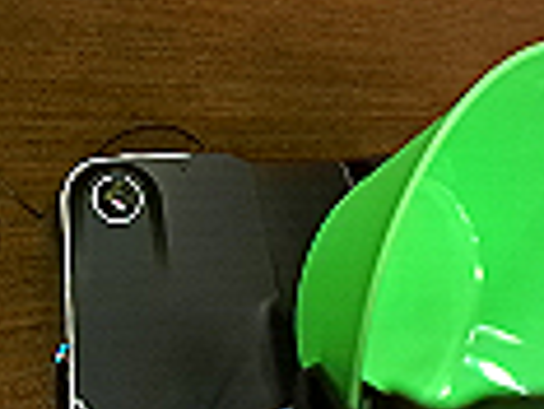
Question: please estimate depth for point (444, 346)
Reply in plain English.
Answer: The estimated depth of point (444, 346) from the camera is 19.0 cm.

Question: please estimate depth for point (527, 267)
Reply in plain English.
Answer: The estimated depth of point (527, 267) from the camera is 18.8 cm.

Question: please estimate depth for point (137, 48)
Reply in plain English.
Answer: The estimated depth of point (137, 48) from the camera is 76.4 cm.

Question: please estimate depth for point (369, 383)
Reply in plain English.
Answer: The estimated depth of point (369, 383) from the camera is 16.9 cm.

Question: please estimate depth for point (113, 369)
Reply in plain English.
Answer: The estimated depth of point (113, 369) from the camera is 41.2 cm.

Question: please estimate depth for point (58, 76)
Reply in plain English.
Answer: The estimated depth of point (58, 76) from the camera is 66.4 cm.

